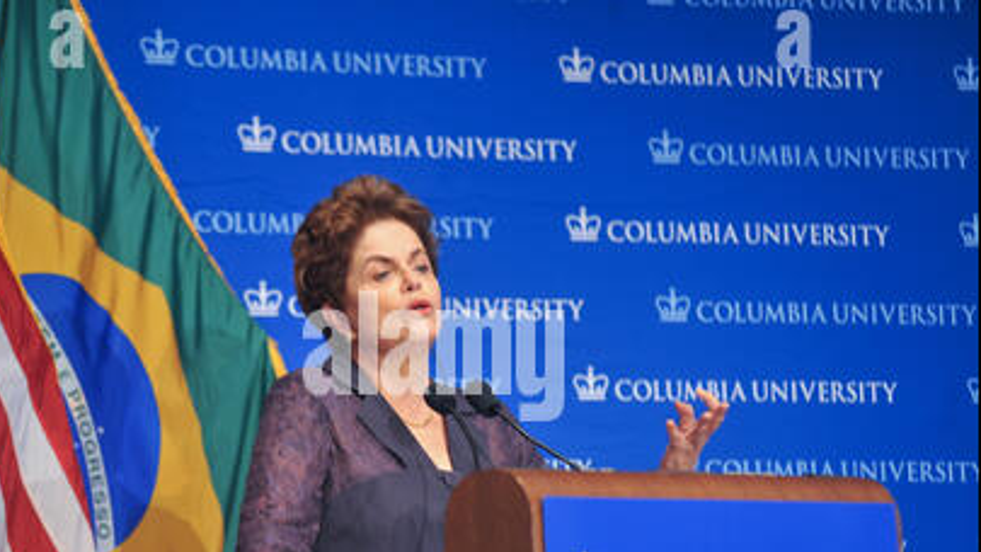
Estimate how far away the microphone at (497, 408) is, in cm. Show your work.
Edges: (474, 381), (579, 471)
Real span across the line of sight ≈ 21.3 cm
Span in pixels = sqrt((579 - 474)^2 + (471 - 381)^2) = 138 px
Focal length ≈ 2890 px
Depth = focal length * real span / span in pixels = 2890 * 21.3 / 138 = 446.1 cm
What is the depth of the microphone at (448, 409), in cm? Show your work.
Edges: (431, 383), (482, 457)
Real span across the line of sight ≈ 14.5 cm
Span in pixels = sqrt((482 - 431)^2 + (457 - 383)^2) = 90 px
Depth = focal length * real span / span in pixels = 2890 * 14.5 / 90 = 465.6 cm
